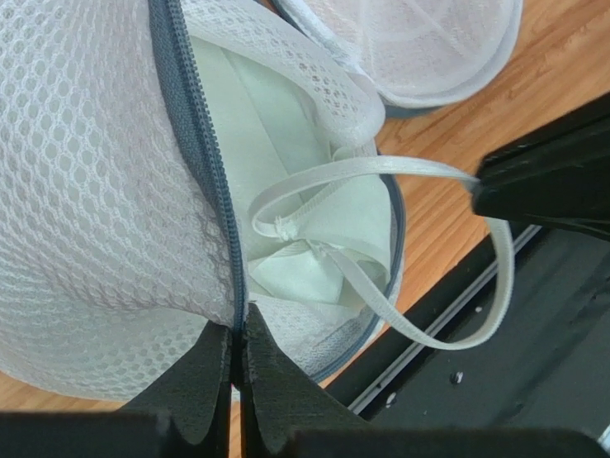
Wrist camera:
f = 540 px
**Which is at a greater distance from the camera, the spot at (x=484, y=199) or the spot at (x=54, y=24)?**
spot at (x=484, y=199)

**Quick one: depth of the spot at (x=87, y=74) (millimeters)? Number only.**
119

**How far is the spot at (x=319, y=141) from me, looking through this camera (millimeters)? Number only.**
190

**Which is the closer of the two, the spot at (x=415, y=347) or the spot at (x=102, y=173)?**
spot at (x=102, y=173)

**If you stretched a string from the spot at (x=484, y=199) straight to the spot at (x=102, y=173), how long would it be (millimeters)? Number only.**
97

